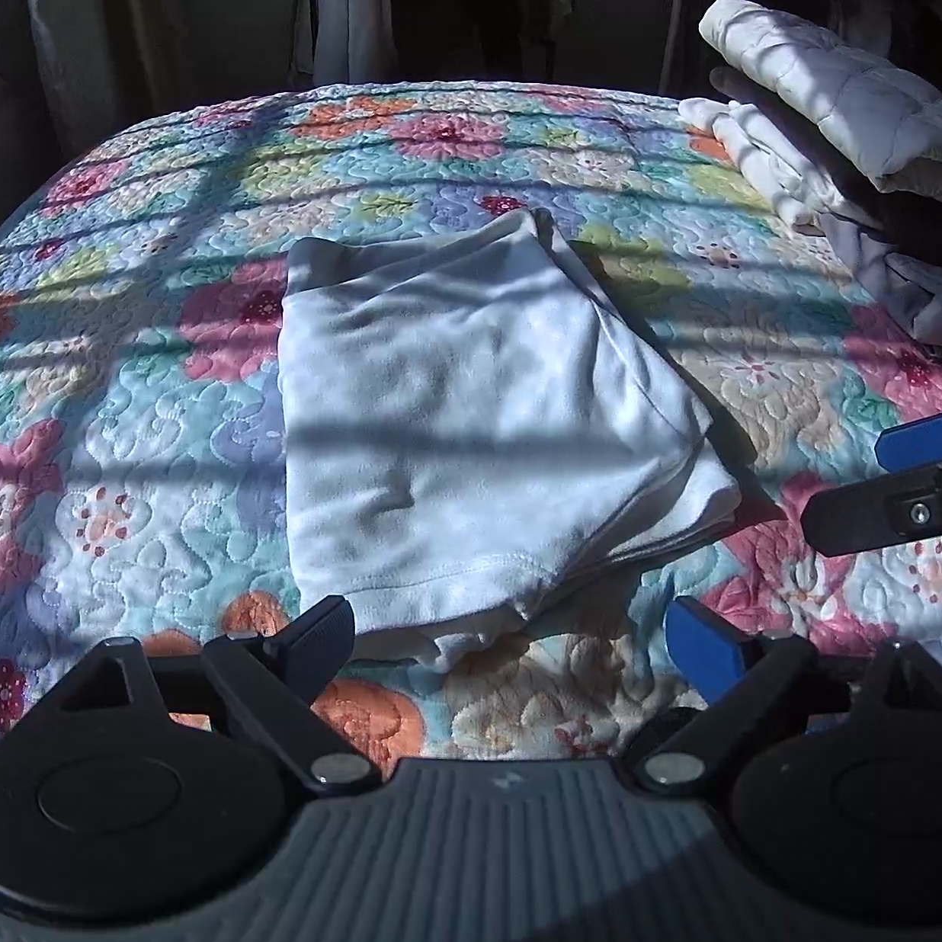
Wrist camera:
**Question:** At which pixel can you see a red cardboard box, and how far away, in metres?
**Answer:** Not visible

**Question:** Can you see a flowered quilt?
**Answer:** Yes

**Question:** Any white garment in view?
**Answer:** Yes

